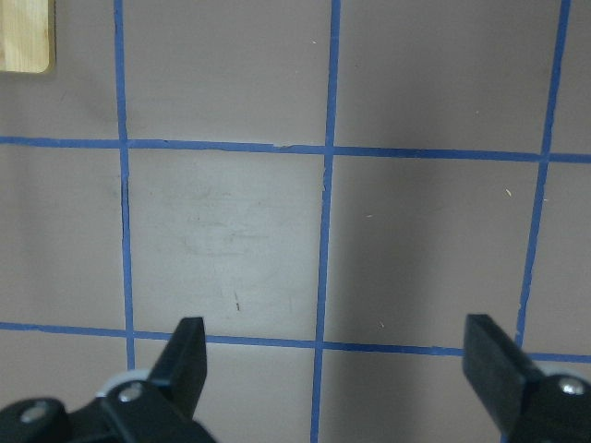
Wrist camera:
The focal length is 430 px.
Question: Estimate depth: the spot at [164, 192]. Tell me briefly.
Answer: 0.508 meters.

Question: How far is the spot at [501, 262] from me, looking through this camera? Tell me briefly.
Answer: Depth: 0.501 meters.

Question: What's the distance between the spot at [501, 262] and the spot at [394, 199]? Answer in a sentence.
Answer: My estimate is 0.145 meters.

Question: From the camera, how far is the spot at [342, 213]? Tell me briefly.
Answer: Roughly 0.500 meters from the viewpoint.

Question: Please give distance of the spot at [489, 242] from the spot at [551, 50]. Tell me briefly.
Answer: Close to 0.215 meters.

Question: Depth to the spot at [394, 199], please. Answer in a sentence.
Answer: Its depth is about 0.494 meters.

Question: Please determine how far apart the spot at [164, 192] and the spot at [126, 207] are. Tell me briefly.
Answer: About 0.051 meters.

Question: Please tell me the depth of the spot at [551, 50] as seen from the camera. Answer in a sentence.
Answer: It's roughly 0.454 meters from the lens.

